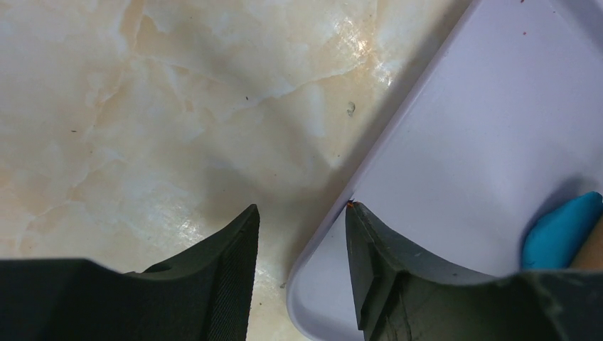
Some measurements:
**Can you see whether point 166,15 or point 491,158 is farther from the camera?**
point 491,158

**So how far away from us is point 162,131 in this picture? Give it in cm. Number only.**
13

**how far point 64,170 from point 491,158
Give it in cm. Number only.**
21

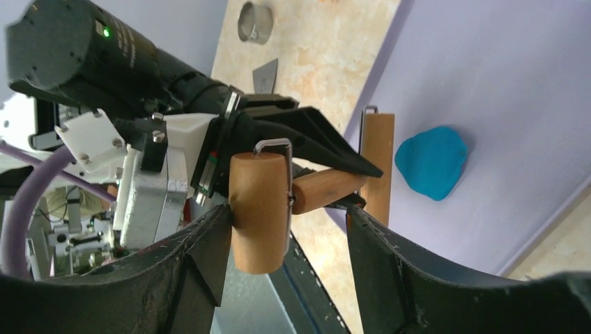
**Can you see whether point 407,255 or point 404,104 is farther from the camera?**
point 404,104

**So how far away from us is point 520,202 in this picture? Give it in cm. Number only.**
25

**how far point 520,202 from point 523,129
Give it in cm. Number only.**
6

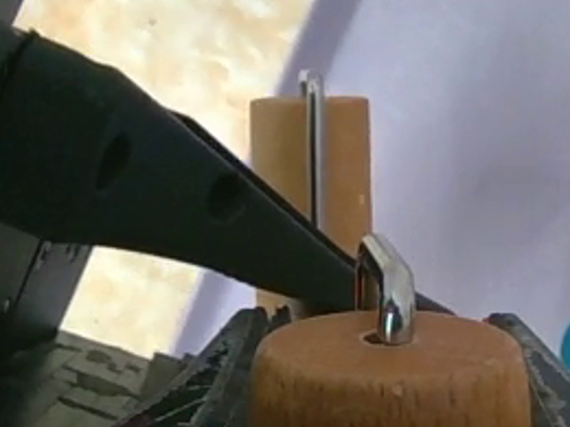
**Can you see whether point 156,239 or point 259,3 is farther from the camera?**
point 259,3

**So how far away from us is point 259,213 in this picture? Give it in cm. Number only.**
16

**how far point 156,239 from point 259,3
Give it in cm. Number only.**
21

